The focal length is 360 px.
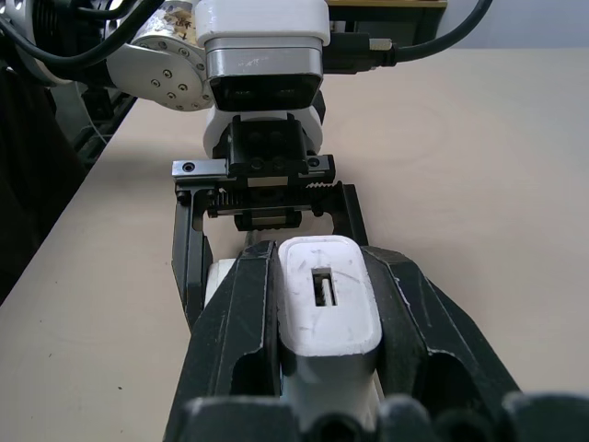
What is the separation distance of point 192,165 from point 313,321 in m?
0.111

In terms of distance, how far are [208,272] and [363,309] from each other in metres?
0.085

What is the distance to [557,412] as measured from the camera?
0.149 feet

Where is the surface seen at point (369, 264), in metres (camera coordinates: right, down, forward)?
(0.019, 0.011, 0.086)

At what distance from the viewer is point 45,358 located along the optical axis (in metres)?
0.163

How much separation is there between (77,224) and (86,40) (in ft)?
0.364

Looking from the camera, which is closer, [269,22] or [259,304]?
[259,304]

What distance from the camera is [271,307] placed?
0.066 metres

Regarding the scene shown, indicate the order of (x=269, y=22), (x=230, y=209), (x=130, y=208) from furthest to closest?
(x=130, y=208), (x=230, y=209), (x=269, y=22)

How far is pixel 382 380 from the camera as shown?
7.5 cm

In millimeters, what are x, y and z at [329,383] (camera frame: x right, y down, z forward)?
(8, 34, 75)

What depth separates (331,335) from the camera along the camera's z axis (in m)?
0.071

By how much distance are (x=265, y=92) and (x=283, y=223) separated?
0.068 m

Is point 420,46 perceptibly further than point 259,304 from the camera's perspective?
Yes

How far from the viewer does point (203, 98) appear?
0.225 metres

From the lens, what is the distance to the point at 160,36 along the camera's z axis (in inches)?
7.78

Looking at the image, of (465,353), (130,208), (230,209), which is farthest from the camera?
(130,208)

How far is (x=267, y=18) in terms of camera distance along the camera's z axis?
115mm

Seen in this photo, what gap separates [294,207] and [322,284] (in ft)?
0.314

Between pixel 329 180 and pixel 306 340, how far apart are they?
0.356 ft

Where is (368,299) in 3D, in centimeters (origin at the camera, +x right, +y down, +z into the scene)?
(1.7, 1.7, 7.8)

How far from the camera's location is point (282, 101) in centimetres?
14.9

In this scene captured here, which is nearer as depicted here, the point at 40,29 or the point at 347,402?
the point at 347,402
